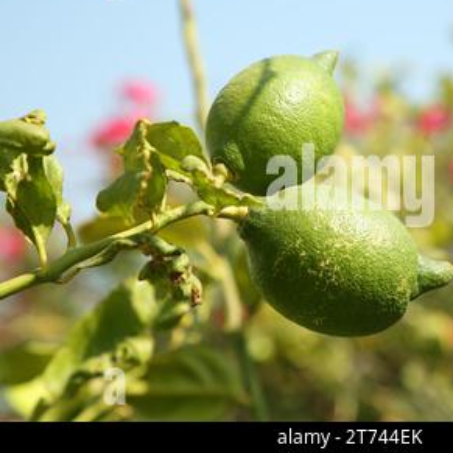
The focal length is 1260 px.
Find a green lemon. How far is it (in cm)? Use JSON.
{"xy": [337, 263], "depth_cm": 46.4}
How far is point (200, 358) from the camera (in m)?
0.632
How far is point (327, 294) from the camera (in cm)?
46.2
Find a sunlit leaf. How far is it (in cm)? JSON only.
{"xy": [189, 386], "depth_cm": 62.8}
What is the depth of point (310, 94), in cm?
49.0
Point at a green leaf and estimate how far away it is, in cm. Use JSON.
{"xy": [95, 346], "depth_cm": 57.3}
